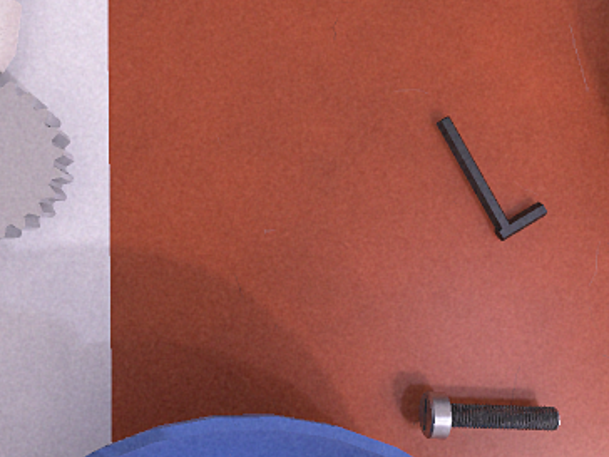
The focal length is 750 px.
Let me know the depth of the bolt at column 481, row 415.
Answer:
The camera sees the bolt at column 481, row 415 at a depth of 24.9 centimetres.
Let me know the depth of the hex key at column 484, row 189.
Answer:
The hex key at column 484, row 189 lies at roughly 25.6 centimetres from the camera.
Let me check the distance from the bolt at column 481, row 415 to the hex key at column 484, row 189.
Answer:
The straight-line distance between the bolt at column 481, row 415 and the hex key at column 484, row 189 is 7.5 centimetres.
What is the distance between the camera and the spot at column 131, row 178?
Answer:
From the lens, the spot at column 131, row 178 is about 24.4 centimetres away.
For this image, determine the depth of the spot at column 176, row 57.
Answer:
Relative to the camera, the spot at column 176, row 57 sits at a depth of 24.6 centimetres.
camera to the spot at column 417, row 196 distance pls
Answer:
The depth of the spot at column 417, row 196 is 25.8 centimetres.
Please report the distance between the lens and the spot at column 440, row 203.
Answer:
From the viewpoint of this photo, the spot at column 440, row 203 is 25.9 centimetres away.
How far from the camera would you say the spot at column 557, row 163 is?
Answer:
The spot at column 557, row 163 has a depth from the camera of 26.5 centimetres.
